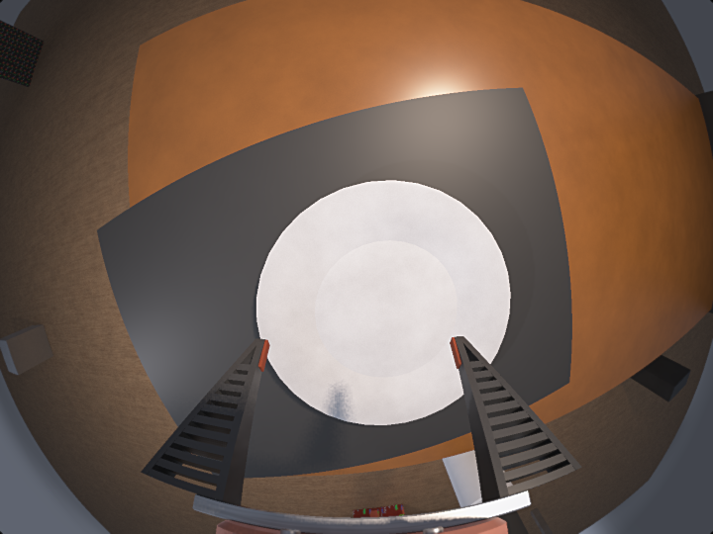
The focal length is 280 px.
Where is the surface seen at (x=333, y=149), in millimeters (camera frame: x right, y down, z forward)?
(-20, -99, 218)

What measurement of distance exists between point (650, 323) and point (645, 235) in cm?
15.6

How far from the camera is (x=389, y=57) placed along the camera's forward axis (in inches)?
8.07

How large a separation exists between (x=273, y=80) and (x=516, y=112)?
237mm

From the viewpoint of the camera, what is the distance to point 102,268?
3.102 feet

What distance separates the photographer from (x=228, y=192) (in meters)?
0.220

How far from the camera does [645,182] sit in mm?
226

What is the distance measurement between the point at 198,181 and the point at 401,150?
185mm

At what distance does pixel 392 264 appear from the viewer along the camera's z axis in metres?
0.230

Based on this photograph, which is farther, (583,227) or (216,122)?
(583,227)

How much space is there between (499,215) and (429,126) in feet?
0.339

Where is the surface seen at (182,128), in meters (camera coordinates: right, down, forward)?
(-0.170, -0.136, 0.209)

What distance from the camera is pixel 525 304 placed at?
24.4 centimetres

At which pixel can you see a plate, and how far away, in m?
(381, 301), 0.234 m

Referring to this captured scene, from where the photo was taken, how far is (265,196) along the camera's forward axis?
0.729 feet

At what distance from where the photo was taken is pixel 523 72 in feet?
0.679
